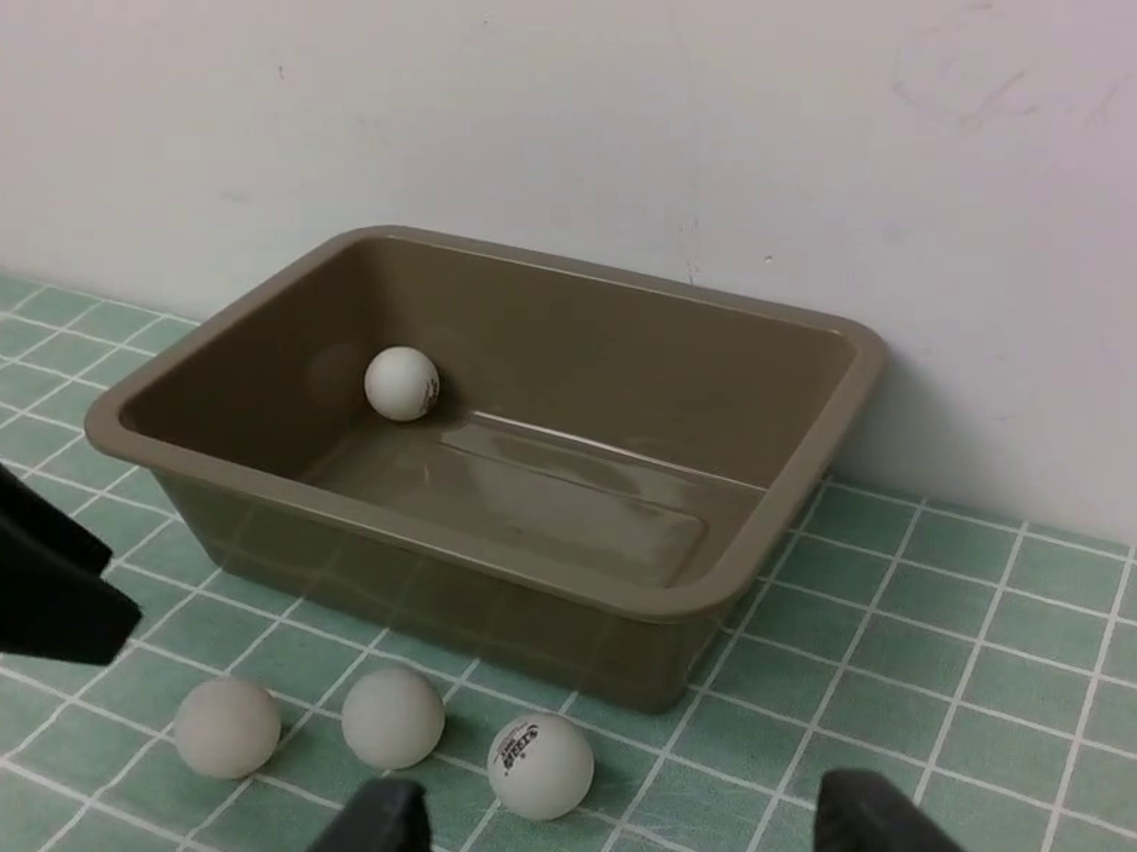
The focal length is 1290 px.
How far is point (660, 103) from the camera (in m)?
0.589
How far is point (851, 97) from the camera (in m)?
0.548
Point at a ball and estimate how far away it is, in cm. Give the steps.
Pixel: (395, 707)
Edge pixels: (342, 718), (443, 718)
Apparent size = 443 − 342 = 101 px
Real size ≈ 3.9 cm
Distance from the camera = focal length × real size ÷ apparent size = 1290 × 3.9 ÷ 101 = 49.8 cm
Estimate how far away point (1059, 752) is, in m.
0.518
